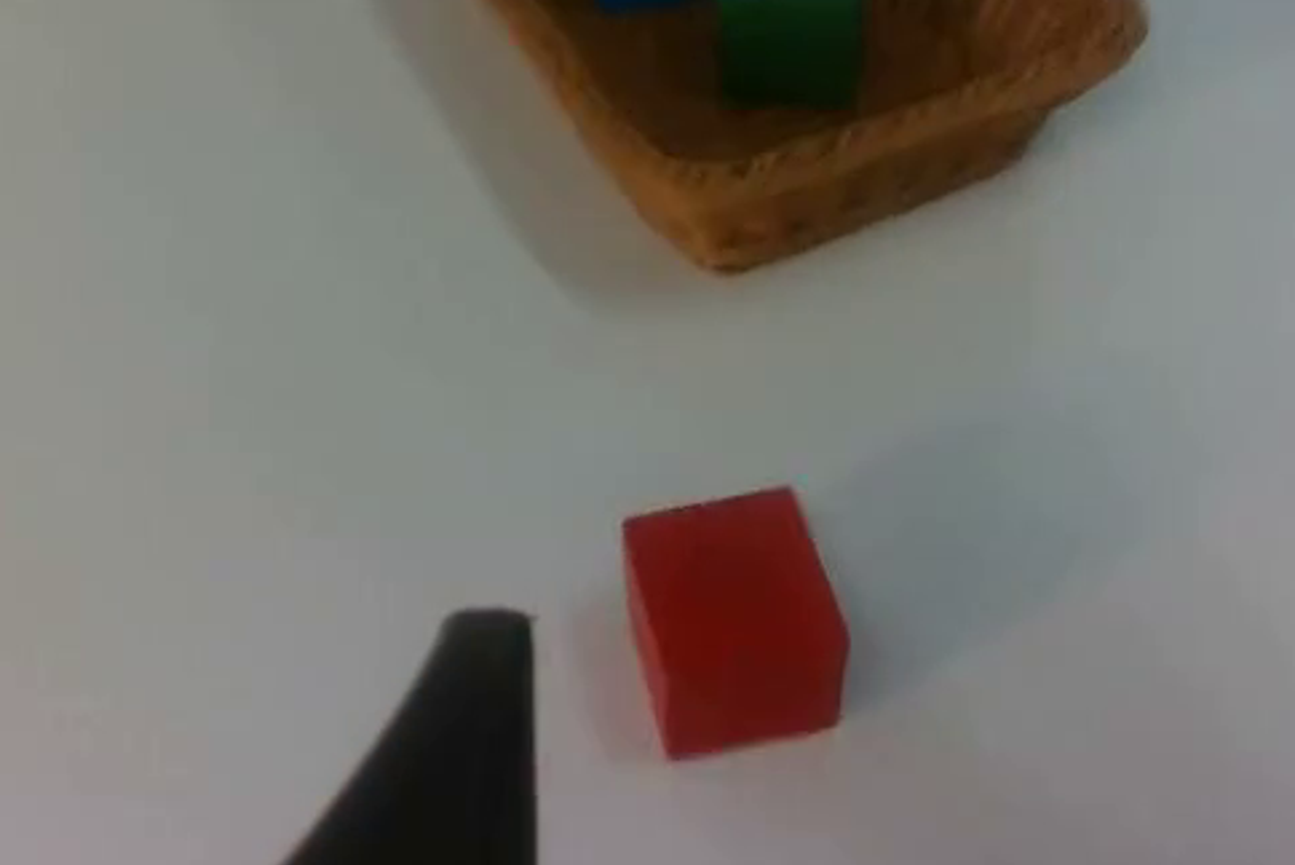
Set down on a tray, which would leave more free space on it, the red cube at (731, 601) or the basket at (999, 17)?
the red cube

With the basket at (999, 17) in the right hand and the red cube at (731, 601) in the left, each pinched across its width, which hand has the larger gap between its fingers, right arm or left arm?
right arm

